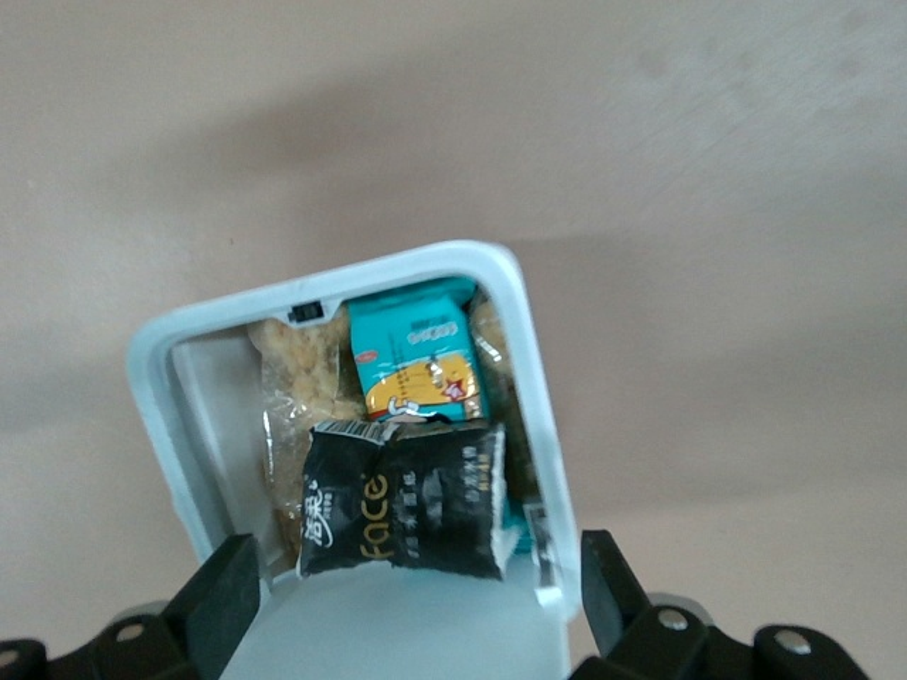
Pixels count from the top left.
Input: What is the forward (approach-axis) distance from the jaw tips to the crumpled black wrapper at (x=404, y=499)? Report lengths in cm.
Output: 3.0 cm
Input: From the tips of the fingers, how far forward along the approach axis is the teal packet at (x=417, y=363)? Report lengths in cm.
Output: 5.2 cm
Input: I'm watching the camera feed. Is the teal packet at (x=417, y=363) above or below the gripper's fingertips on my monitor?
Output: above
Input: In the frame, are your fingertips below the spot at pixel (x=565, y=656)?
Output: no
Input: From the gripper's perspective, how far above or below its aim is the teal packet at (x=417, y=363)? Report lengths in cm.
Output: up: 4.6 cm
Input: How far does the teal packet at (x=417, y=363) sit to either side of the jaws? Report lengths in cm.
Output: left: 0.4 cm
